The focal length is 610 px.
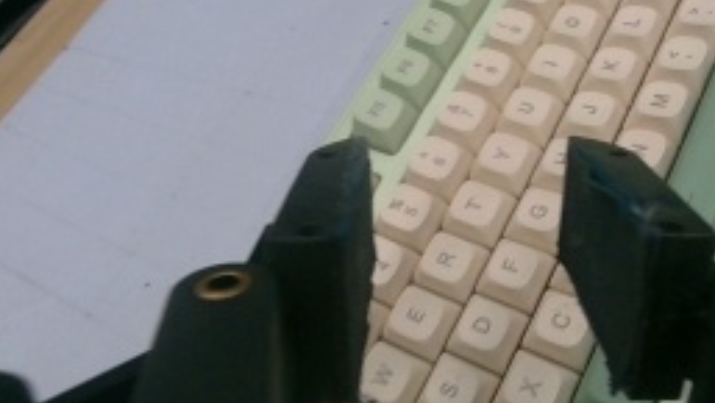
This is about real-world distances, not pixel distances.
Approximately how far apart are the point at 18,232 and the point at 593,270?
29.2cm

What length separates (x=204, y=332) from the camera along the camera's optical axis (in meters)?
0.071

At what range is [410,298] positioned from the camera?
17.1 cm

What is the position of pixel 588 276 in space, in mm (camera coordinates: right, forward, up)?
(39, 97, -13)

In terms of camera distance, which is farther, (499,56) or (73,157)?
(73,157)

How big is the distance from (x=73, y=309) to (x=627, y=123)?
0.231 m

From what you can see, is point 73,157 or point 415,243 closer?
point 415,243

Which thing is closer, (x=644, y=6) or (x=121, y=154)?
(x=644, y=6)

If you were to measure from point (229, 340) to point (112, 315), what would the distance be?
0.684 ft

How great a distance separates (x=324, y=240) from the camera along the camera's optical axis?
0.080 meters

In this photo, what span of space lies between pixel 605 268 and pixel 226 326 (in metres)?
0.056

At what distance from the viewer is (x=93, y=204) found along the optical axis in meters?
0.299

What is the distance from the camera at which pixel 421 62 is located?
0.208 m

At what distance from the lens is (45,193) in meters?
0.318

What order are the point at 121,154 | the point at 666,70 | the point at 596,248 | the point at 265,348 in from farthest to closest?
the point at 121,154 > the point at 666,70 > the point at 596,248 > the point at 265,348

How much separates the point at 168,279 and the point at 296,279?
0.189 m

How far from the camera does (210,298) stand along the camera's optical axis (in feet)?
0.254

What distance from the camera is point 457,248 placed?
0.569 ft

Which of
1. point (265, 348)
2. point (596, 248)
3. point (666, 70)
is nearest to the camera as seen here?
point (265, 348)

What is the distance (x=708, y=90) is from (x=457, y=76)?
0.263 ft

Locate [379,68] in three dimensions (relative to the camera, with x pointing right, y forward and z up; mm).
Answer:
(9, 218, 47)

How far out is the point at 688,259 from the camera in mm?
74

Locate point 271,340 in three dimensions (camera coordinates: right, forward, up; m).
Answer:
(-0.010, 0.070, -0.016)
